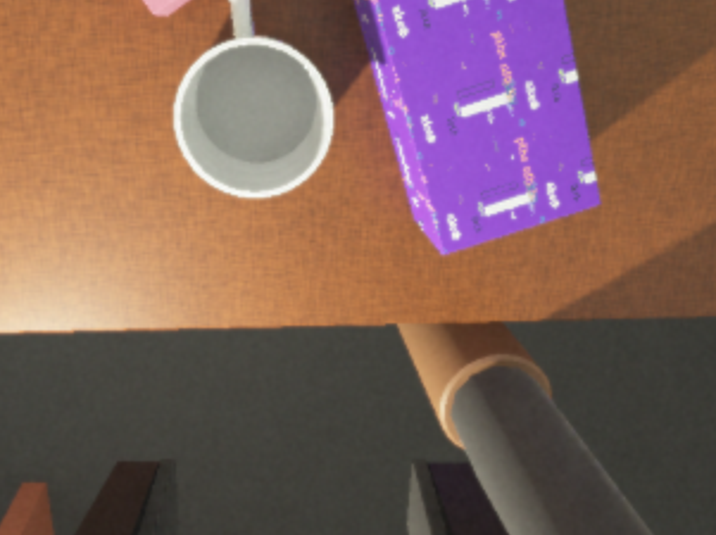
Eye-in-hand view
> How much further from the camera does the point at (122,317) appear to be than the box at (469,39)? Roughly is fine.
Roughly 0.1 m.
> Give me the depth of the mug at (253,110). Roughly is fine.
0.4 m, roughly.
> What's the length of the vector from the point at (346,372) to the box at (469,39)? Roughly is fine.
approx 1.3 m
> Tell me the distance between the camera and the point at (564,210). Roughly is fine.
It's roughly 0.4 m from the lens.
